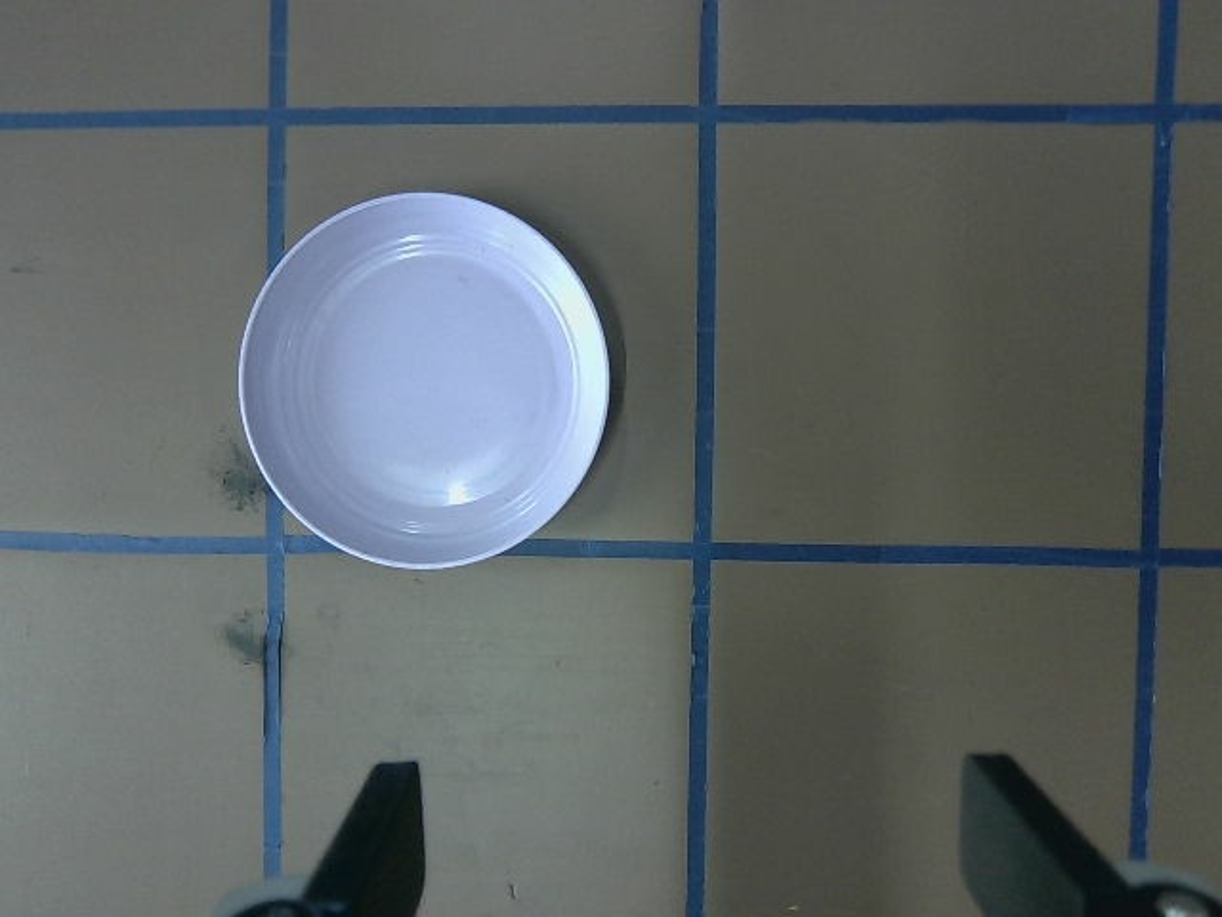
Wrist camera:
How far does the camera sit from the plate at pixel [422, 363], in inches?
19.0in

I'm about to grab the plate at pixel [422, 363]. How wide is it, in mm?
193mm

